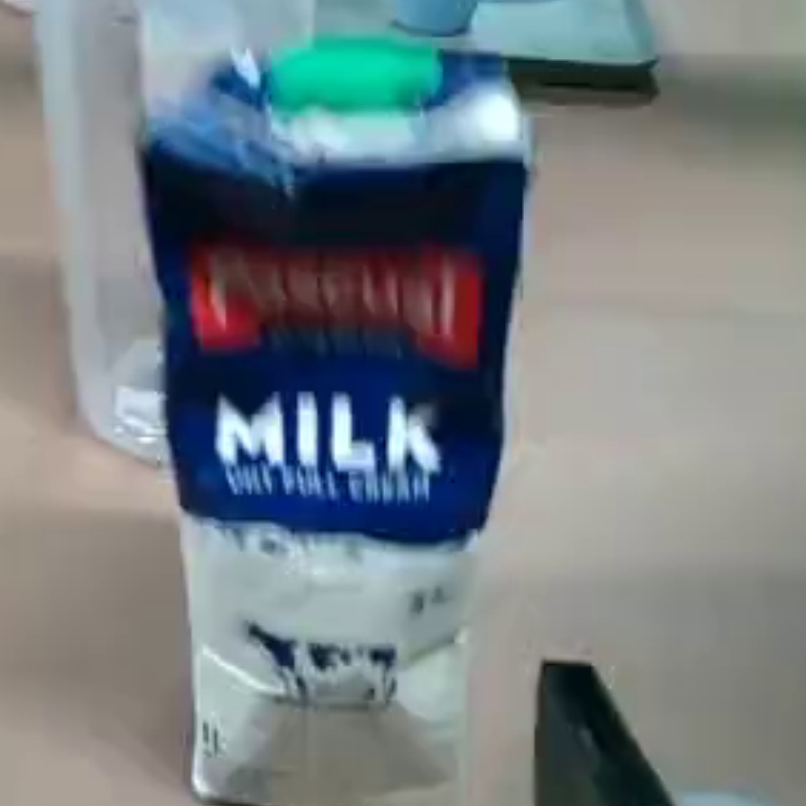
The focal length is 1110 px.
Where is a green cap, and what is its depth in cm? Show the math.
Pixel: (338, 72)
Opposite edges: (270, 75), (441, 75)
Apparent size = 441 - 270 = 171 px
Real size ≈ 3.5 cm
Depth = focal length · real size / apparent size = 1110 · 3.5 / 171 = 22.7 cm
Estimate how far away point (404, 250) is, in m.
0.20
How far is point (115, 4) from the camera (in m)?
0.32
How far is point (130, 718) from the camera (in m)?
0.33
